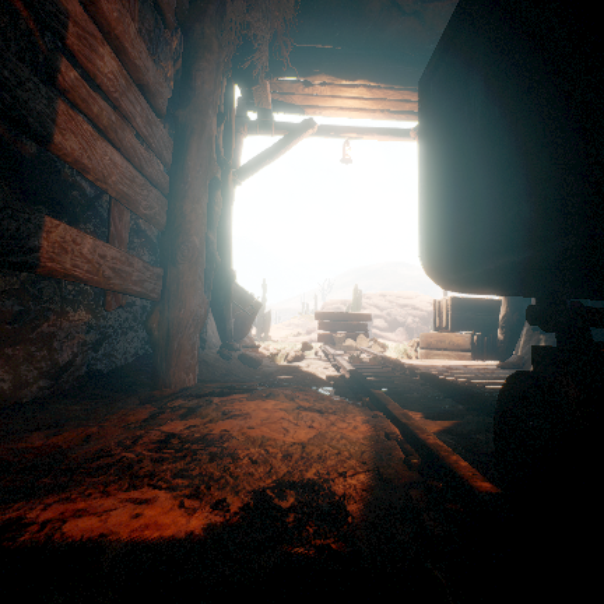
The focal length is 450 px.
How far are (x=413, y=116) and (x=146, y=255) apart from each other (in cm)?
582

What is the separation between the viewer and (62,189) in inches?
127

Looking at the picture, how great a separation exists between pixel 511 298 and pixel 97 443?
6.54 meters

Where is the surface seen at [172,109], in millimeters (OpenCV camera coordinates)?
(-1382, -2067, 4688)

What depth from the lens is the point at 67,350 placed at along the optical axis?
3546 mm

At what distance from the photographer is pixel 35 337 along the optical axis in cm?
322

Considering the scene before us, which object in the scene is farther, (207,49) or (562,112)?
(207,49)

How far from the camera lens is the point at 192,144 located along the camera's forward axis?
3.45 metres

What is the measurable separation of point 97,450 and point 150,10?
3.58 m

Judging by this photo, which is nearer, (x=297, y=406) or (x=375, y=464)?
(x=375, y=464)

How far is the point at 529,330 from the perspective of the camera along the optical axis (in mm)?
6429

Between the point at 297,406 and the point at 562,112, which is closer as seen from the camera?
the point at 562,112

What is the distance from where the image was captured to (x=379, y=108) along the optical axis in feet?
25.6

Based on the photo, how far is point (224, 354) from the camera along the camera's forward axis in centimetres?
551

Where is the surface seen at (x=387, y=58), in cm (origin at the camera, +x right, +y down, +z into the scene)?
(118, -336, 578)

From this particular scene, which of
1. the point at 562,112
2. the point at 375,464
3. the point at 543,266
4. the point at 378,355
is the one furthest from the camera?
the point at 378,355

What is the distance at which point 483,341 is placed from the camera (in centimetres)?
742

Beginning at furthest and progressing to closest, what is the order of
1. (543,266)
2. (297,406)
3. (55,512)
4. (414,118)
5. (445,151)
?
1. (414,118)
2. (297,406)
3. (55,512)
4. (445,151)
5. (543,266)

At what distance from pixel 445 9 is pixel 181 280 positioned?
14.5 feet

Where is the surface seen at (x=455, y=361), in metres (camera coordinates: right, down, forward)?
(2.47, 0.94, 7.19)

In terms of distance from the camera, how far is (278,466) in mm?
1792

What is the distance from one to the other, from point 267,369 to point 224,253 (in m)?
2.14

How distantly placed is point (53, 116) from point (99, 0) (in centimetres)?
75
